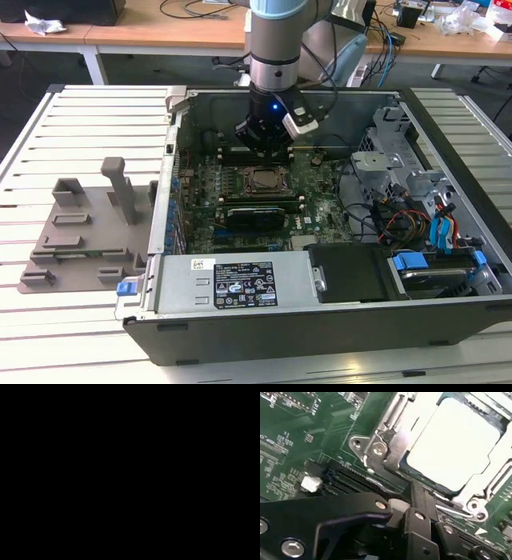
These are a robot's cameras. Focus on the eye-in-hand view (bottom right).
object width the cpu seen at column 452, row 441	4 centimetres
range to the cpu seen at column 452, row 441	15 centimetres
